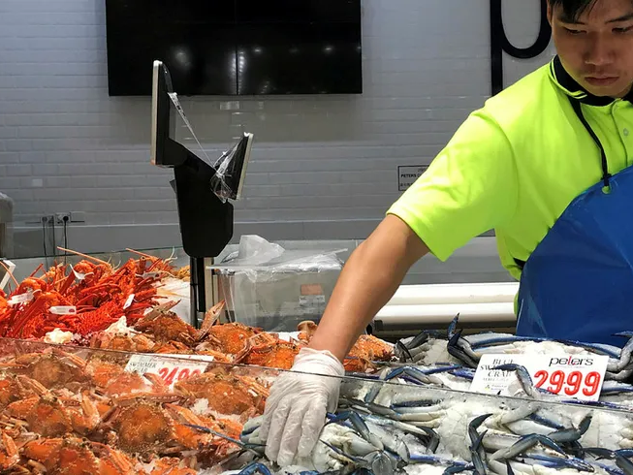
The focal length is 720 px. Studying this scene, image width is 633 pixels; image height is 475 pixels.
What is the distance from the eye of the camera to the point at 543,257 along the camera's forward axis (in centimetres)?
155

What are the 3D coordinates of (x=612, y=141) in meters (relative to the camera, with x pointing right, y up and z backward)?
(0.60, 0.20, -1.47)

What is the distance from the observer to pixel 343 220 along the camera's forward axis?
5.33 metres

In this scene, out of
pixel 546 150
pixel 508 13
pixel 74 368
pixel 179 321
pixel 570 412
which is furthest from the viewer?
pixel 508 13

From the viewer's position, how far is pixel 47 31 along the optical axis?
17.1ft

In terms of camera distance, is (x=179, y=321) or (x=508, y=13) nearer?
(x=179, y=321)

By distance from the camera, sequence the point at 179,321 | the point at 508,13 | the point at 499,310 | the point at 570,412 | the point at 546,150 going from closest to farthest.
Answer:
1. the point at 570,412
2. the point at 546,150
3. the point at 179,321
4. the point at 499,310
5. the point at 508,13

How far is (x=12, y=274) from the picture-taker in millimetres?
2360

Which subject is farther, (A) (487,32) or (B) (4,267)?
(A) (487,32)

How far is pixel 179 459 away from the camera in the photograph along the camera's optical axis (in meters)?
0.98

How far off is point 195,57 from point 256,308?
333 centimetres

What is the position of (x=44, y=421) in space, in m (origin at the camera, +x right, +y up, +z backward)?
(-0.40, -0.27, -1.05)

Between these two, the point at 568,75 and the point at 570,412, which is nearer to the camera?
the point at 570,412

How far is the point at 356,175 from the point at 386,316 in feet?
10.3

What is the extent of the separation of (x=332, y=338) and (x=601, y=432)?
45 centimetres

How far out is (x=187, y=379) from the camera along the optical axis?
40.6 inches

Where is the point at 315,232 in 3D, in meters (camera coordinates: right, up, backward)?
(-0.01, 0.04, -5.33)

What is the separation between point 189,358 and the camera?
1060 millimetres

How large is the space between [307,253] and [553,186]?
3.82 feet

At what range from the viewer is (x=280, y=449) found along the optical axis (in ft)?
3.10

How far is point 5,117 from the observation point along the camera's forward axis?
5.28m

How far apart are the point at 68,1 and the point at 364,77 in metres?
2.23

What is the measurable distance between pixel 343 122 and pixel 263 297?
3.32m
